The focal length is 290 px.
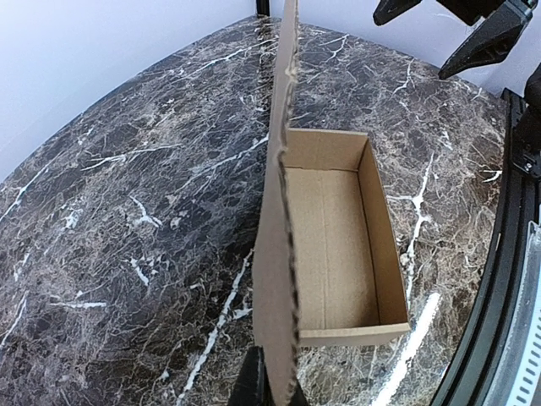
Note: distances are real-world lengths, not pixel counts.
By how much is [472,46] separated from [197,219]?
0.31 meters

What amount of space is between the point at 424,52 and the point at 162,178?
640mm

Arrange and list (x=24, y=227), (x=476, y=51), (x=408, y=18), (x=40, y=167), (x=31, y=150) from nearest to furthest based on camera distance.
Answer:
(x=476, y=51) < (x=24, y=227) < (x=40, y=167) < (x=31, y=150) < (x=408, y=18)

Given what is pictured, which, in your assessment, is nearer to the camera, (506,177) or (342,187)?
(342,187)

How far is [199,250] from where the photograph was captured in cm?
30.2

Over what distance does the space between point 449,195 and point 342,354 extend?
24.1 cm

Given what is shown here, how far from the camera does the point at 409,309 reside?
0.25 m

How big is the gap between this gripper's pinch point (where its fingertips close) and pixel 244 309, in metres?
0.18

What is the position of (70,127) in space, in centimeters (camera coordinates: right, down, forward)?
(-37.2, -14.8, 46.2)

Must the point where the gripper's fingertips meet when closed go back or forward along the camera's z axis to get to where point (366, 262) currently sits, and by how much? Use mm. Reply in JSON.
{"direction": "forward", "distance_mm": 150}

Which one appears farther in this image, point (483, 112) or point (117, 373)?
point (483, 112)

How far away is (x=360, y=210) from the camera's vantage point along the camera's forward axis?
0.27 meters

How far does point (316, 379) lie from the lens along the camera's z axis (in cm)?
22.0

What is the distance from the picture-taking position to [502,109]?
433 mm

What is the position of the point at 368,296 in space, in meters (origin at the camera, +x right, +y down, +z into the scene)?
(0.088, 0.077, 0.224)

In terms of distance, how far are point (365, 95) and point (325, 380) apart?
42.8 cm

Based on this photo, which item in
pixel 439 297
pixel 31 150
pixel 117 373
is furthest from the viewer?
pixel 31 150

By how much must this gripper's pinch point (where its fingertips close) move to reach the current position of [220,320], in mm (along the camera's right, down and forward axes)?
(-43, 55, 166)

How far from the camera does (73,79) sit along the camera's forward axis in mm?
459

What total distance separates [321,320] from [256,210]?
0.15 meters

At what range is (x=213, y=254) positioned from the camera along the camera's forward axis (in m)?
0.30

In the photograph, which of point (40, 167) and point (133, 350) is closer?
point (133, 350)

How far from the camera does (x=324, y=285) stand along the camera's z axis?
0.764 ft

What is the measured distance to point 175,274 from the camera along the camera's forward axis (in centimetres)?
28.7

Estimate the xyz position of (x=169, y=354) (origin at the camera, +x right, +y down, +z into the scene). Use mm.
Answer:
(-88, 141, 238)

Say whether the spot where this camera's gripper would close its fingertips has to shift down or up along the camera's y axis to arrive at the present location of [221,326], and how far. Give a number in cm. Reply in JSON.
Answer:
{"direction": "down", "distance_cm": 6.0}
